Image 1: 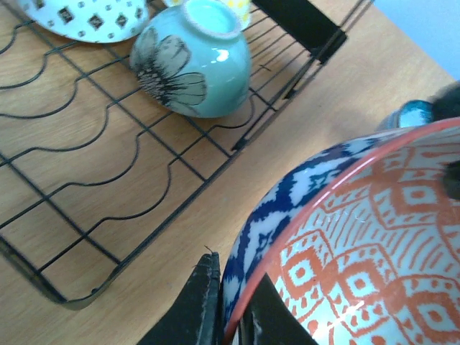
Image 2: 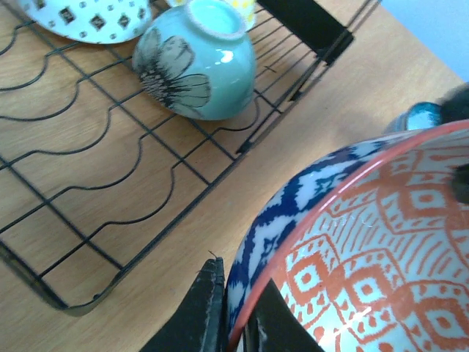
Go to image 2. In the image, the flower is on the left.
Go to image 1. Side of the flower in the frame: left.
